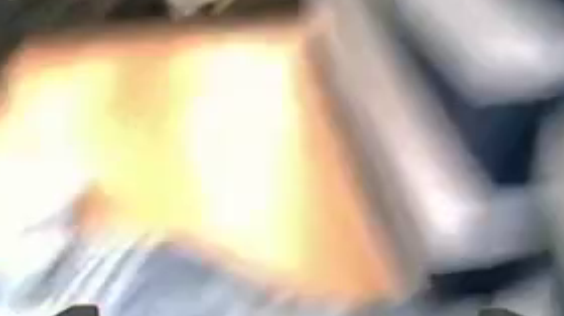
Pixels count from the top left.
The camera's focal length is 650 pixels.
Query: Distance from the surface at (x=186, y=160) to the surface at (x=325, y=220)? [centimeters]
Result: 12.9 centimeters
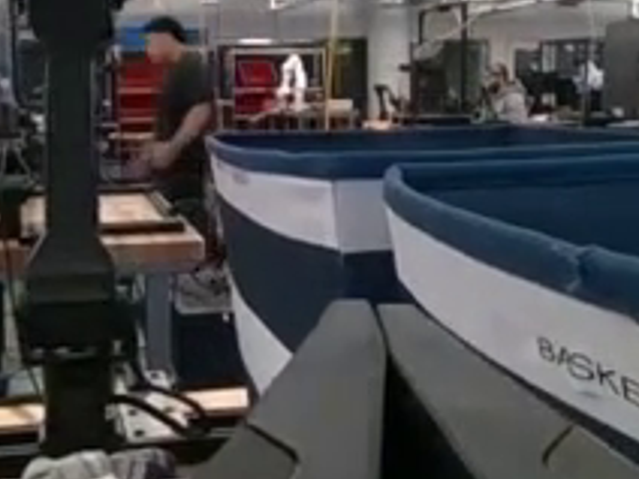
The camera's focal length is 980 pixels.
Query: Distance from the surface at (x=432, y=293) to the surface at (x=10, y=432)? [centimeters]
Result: 58.9 centimeters
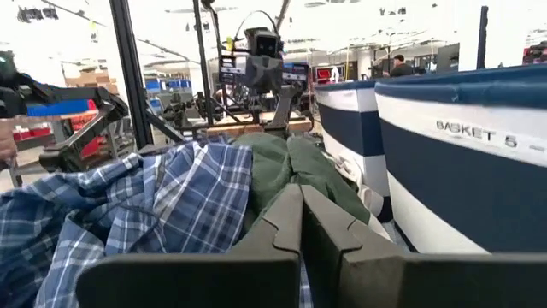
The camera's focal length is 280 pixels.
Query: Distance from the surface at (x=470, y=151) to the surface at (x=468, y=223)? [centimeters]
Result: 5.5 centimeters
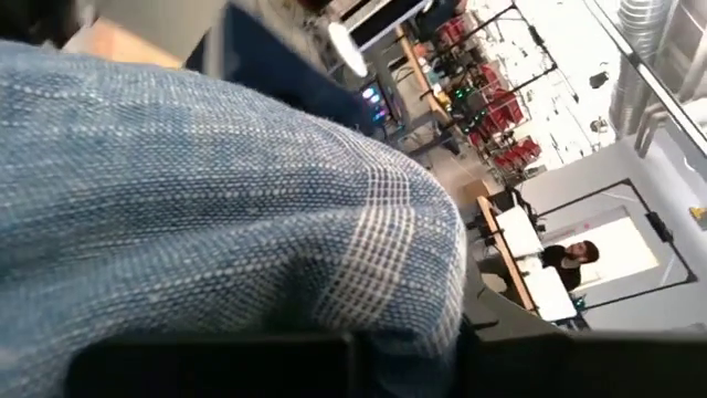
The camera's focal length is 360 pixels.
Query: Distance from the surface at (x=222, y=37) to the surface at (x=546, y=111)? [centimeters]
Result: 417.7 centimeters
